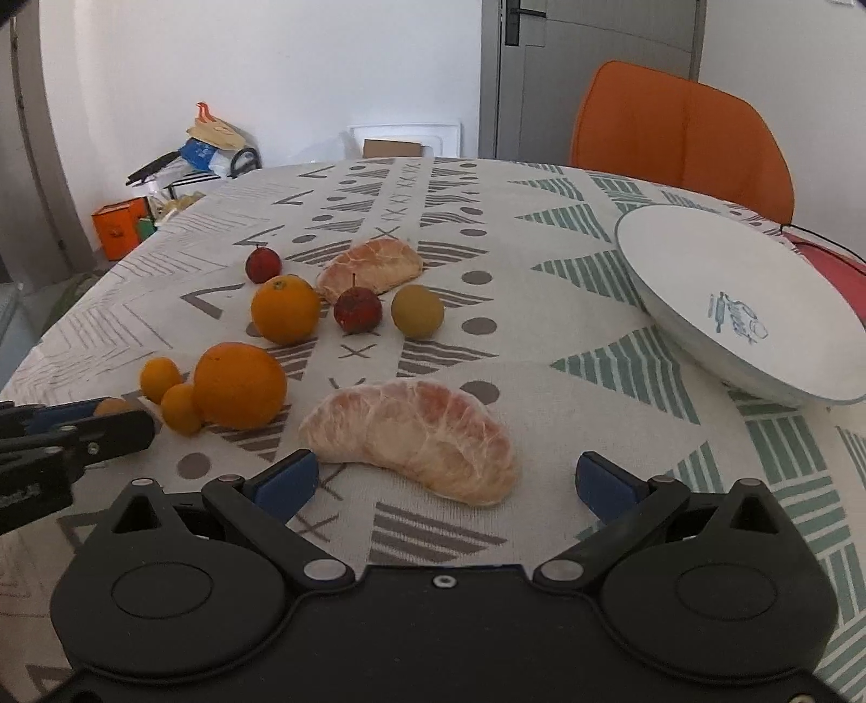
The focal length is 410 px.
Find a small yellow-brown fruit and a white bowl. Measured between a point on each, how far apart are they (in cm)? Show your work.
Small yellow-brown fruit: at (416, 309), depth ≈ 20.1 cm
White bowl: at (756, 316), depth ≈ 22.4 cm
Difference in the image plane ≈ 23.4 cm
Depth difference = 22.4 − 20.1 = 2.3 cm
Straight-line distance = √(difference in the image plane² + depth difference²) = √(23.4² + 2.3²) = 23.5 cm
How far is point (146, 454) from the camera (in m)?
0.152
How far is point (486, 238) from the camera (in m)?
0.279
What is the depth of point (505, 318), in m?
0.221
